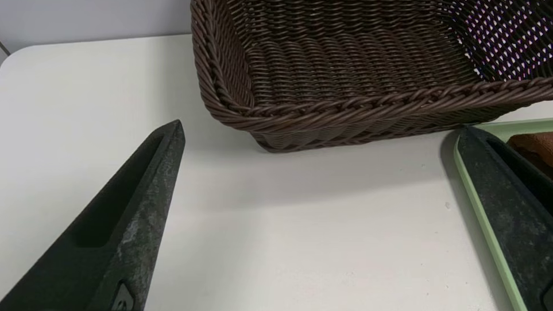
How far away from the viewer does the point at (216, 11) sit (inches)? The depth is 11.8 inches.
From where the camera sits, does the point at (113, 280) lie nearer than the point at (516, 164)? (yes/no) Yes
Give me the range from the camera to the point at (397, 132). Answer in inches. Roughly 12.7 inches from the viewpoint.
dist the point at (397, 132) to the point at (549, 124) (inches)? About 5.8 inches.
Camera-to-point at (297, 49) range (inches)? The camera is 15.0 inches from the point at (297, 49).
